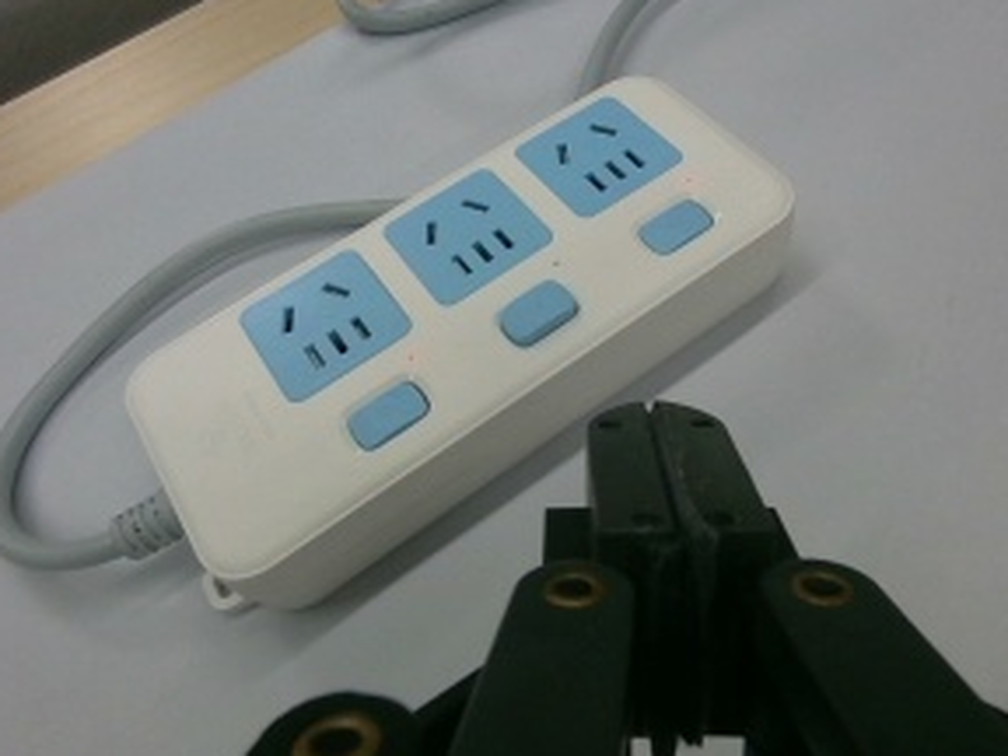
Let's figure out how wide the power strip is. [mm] 73
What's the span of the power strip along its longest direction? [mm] 163
